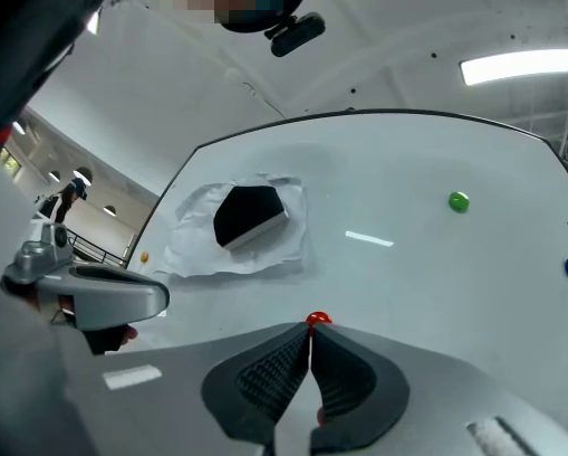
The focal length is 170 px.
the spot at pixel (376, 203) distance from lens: 8.3 inches.
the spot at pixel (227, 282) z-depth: 9.4 inches.
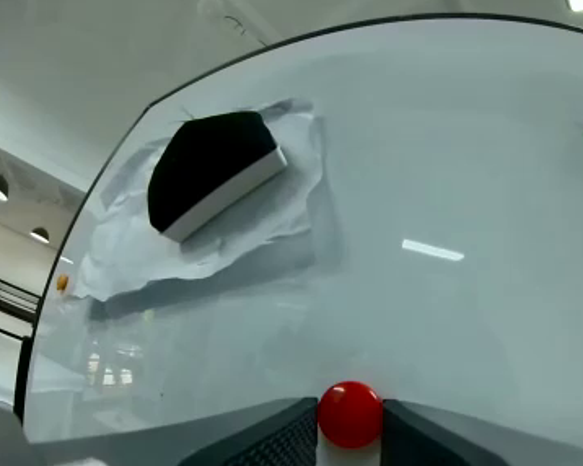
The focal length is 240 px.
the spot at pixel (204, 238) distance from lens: 7.5 inches.
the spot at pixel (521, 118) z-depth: 5.1 inches.
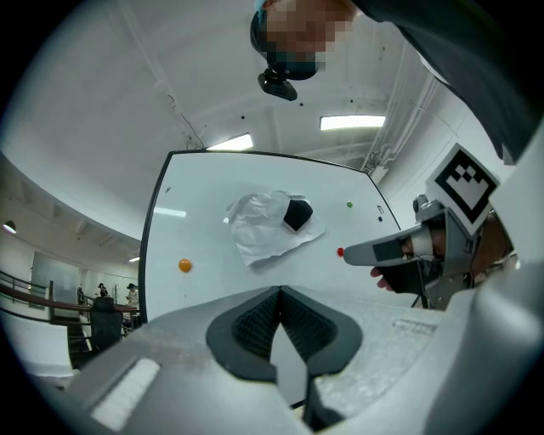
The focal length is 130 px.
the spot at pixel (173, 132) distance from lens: 57.3 inches.
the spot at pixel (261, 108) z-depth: 72.9 inches.
